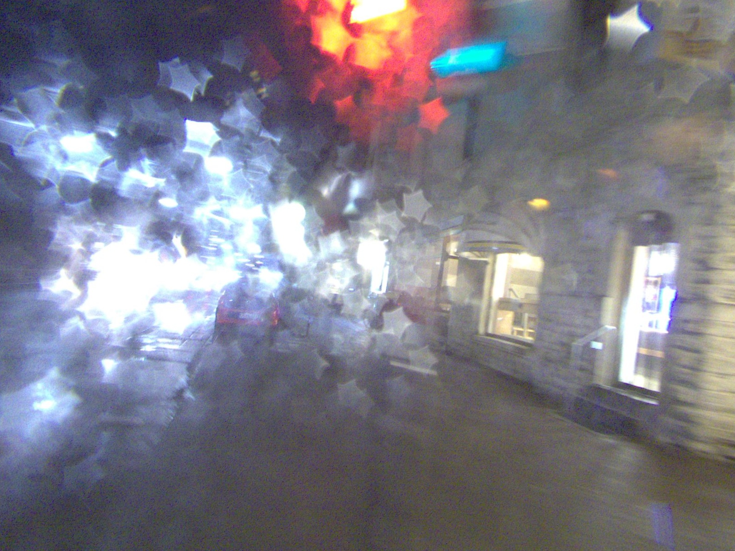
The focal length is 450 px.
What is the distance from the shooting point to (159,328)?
1098 cm

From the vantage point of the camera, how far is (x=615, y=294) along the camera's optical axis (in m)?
6.79

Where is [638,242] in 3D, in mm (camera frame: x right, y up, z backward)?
(3894, 448, -6765)

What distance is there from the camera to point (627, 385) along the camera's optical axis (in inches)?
264

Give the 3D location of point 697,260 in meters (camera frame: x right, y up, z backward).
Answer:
(3.87, 0.16, -5.55)

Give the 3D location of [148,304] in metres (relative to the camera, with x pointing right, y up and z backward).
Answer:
(-7.96, -1.02, -16.07)

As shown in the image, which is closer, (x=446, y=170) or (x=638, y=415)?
(x=446, y=170)

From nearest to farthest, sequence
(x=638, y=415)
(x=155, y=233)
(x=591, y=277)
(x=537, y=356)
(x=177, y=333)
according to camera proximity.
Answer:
(x=638, y=415)
(x=591, y=277)
(x=537, y=356)
(x=177, y=333)
(x=155, y=233)

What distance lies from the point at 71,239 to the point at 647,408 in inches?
2731

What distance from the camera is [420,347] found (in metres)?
12.2

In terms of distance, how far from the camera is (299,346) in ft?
32.4

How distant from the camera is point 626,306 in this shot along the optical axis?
680 cm

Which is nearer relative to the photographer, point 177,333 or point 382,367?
point 382,367

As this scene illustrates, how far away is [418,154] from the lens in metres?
1.93

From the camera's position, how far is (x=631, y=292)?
6.78m

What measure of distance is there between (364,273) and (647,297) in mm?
18632

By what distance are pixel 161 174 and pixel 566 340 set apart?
50317mm

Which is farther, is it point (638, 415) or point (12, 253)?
point (12, 253)

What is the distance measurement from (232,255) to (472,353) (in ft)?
77.9

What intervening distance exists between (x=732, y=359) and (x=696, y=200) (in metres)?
1.82

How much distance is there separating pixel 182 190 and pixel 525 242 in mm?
47025

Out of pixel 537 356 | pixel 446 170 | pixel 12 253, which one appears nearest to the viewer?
pixel 446 170

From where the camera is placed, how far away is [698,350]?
5308mm
